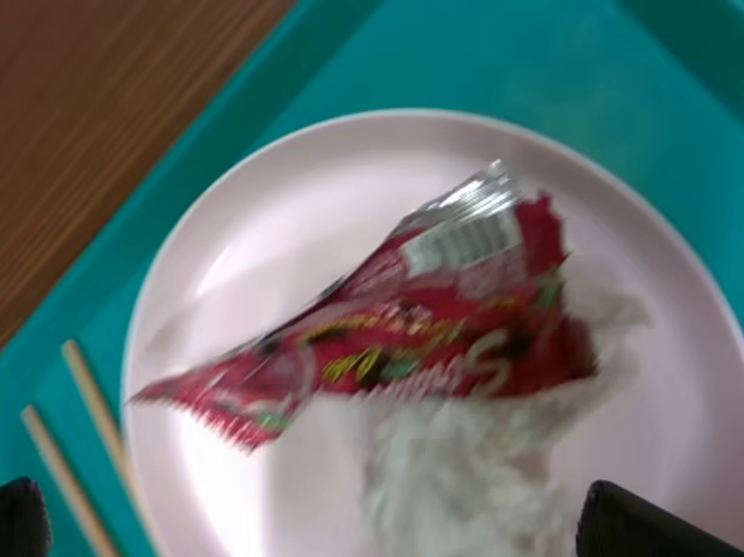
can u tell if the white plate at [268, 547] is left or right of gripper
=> Left.
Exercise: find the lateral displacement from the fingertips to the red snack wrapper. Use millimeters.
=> From here, 34 millimeters right.
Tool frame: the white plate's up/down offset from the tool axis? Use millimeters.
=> 90 millimeters down.
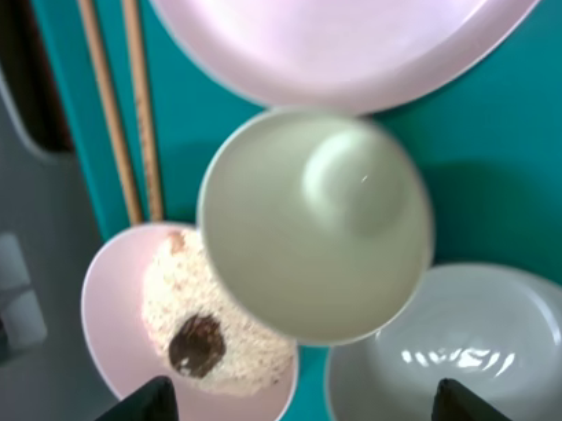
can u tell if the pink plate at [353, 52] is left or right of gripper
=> Right.
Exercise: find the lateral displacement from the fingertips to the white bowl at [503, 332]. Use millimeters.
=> From here, 96 millimeters right.
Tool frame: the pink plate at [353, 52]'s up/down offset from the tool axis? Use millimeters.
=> 64 millimeters up.
